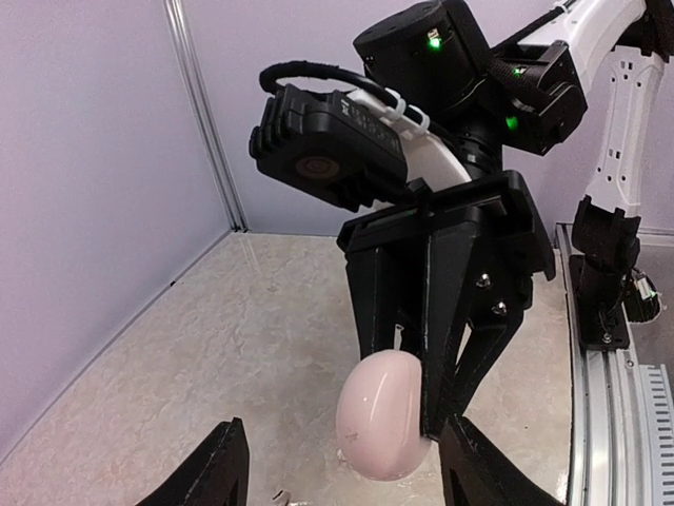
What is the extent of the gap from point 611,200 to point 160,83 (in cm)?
82.3

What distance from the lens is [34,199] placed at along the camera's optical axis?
1.520 feet

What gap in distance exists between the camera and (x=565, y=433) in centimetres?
30.0

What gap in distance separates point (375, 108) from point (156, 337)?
0.583m

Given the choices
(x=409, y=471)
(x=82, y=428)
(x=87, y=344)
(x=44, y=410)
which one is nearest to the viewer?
(x=409, y=471)

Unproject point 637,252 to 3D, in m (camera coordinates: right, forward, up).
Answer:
(0.363, 0.349, 0.001)

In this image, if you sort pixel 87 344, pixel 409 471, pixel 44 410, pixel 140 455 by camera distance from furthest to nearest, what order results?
pixel 87 344 > pixel 44 410 > pixel 140 455 > pixel 409 471

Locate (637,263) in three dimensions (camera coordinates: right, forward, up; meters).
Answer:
(0.492, 0.473, -0.015)

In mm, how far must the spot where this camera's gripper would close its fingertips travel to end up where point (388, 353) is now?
41

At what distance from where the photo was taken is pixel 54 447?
38.0 centimetres

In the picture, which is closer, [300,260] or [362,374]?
[362,374]

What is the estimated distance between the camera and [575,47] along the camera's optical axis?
19.6cm

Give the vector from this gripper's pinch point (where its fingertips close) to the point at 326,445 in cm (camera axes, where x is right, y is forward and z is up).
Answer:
(-1.3, 26.5, -15.2)

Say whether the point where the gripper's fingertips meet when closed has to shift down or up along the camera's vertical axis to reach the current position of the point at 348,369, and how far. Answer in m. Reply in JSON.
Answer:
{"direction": "down", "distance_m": 0.093}

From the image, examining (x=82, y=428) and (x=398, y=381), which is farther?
(x=82, y=428)

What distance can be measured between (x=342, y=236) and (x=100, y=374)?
0.545 m

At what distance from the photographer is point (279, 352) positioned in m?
0.495

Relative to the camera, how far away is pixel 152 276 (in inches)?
27.77

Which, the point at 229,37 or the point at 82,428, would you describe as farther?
the point at 229,37

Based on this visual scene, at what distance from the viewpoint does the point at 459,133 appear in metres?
0.199

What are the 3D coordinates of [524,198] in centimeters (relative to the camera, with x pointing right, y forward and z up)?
(7.6, 13.7, 2.2)

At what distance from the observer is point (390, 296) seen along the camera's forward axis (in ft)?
0.524

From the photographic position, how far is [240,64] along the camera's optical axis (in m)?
0.696

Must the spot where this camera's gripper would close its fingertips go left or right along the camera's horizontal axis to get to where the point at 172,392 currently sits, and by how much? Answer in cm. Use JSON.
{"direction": "left", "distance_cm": 23.2}

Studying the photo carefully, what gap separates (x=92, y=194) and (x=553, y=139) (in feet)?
2.259

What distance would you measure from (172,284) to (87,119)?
0.375 m

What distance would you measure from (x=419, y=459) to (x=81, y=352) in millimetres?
669
